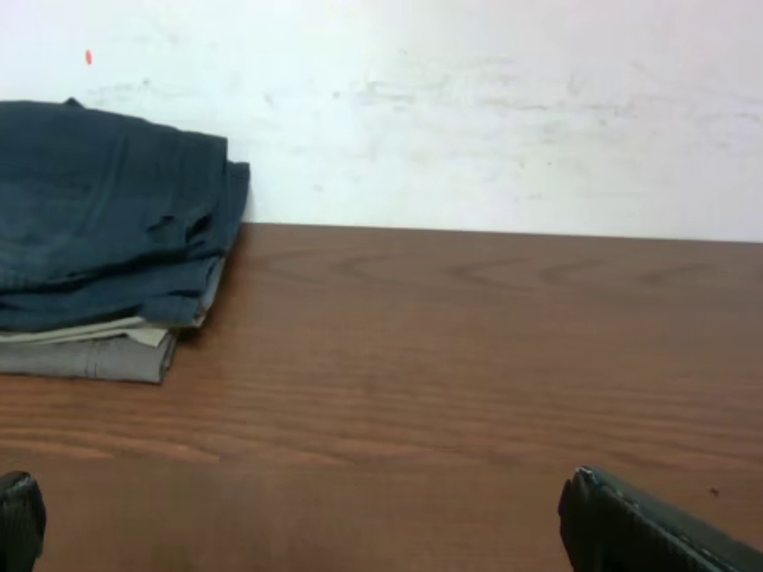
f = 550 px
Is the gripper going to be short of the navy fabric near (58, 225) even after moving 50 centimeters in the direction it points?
no
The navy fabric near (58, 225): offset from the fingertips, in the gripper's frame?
18.3 centimeters to the left, 5.3 centimeters down, 31.8 centimeters forward
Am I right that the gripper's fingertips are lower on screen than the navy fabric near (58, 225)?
yes
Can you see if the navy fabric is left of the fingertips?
yes
